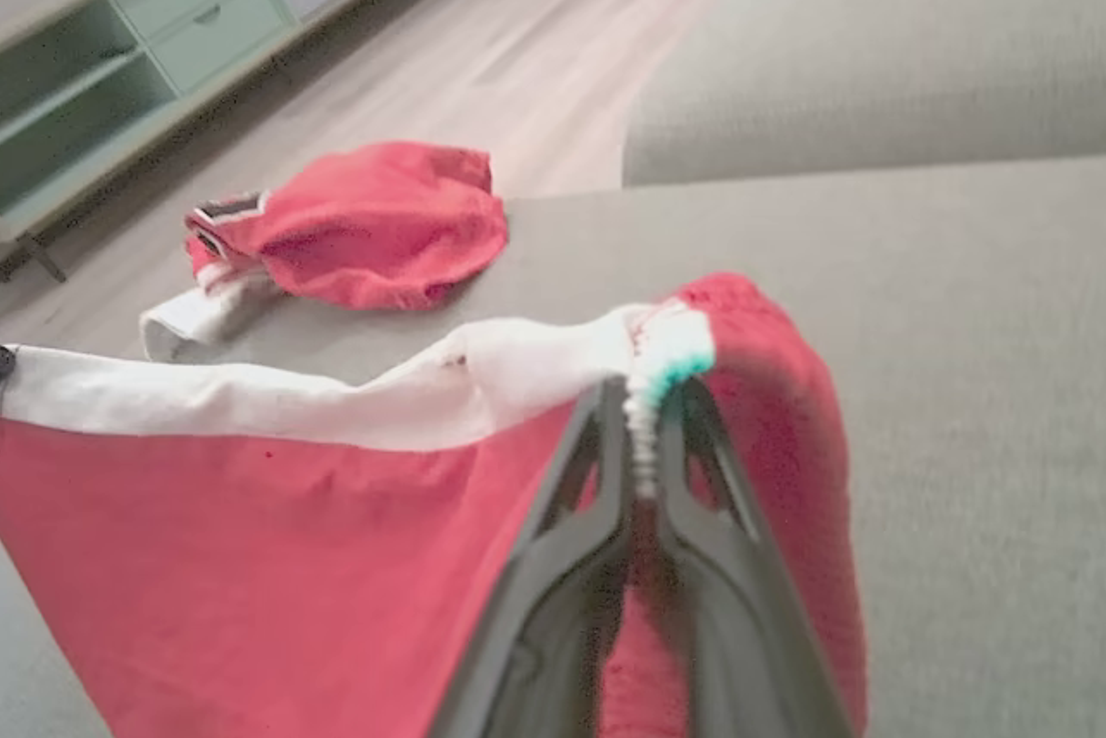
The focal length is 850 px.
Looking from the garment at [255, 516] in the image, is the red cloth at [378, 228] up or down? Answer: up
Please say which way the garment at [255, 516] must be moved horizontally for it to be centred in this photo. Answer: right
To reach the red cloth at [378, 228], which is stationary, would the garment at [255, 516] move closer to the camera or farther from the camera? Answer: farther
